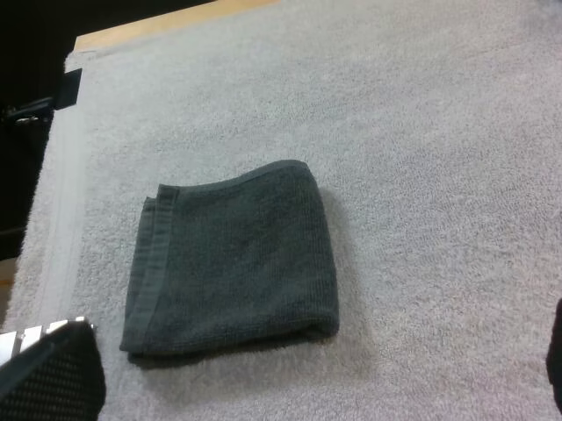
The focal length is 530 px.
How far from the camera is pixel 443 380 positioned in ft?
1.002

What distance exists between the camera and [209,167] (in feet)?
1.543

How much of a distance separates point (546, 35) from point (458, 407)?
38.3 centimetres

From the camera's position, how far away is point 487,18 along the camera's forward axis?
0.547 m

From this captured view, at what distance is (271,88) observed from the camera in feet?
1.761

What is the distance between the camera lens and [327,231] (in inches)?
14.50

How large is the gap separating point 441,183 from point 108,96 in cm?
37.6

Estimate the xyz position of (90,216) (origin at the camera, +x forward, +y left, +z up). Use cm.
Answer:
(45.7, 17.1, 0.3)

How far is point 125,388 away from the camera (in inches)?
13.36

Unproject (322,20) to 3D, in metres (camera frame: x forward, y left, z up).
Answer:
(0.606, -0.034, 0.225)

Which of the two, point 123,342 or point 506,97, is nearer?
point 123,342

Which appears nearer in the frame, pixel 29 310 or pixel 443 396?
pixel 443 396

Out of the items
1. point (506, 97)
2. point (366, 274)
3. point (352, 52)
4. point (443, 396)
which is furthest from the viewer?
point (352, 52)

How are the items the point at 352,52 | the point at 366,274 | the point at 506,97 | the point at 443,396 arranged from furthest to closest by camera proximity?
the point at 352,52 → the point at 506,97 → the point at 366,274 → the point at 443,396

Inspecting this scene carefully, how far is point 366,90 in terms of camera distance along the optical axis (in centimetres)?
50.3

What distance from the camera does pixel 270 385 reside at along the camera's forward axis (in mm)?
322

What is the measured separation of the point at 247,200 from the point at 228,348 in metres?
0.107

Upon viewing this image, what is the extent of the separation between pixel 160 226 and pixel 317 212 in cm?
11.9

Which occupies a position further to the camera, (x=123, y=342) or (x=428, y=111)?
(x=428, y=111)

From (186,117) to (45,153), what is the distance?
14.6cm

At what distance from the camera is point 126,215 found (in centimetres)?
44.9

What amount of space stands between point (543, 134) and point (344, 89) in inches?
7.14

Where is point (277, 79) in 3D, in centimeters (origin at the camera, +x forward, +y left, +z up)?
(54.6, 1.5, 14.4)
